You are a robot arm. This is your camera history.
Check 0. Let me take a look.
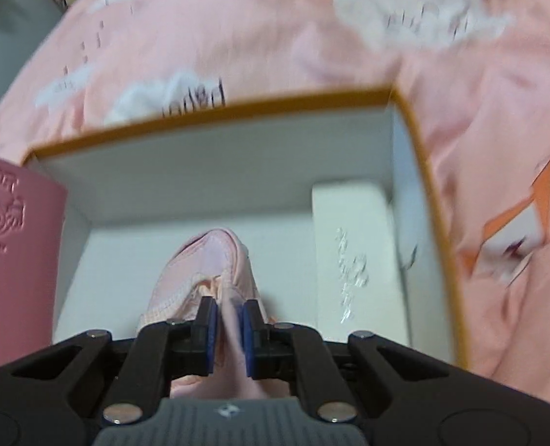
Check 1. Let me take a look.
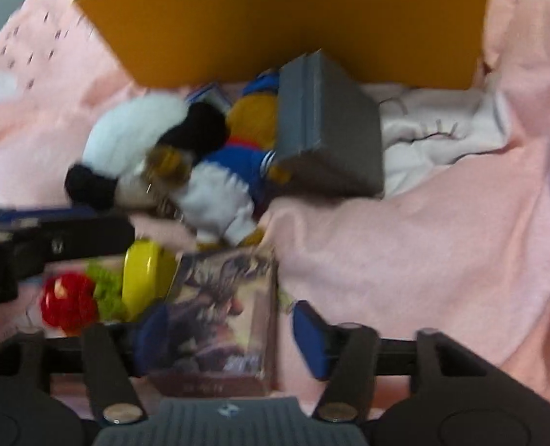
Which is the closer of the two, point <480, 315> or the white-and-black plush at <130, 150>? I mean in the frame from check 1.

Point <480, 315>

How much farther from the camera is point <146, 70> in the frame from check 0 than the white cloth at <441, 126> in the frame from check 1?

12.8cm

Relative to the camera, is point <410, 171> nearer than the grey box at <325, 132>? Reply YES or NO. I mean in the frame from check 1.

NO

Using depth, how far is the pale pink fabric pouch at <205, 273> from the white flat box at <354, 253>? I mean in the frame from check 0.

13.2cm

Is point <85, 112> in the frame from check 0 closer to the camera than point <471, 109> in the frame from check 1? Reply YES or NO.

NO

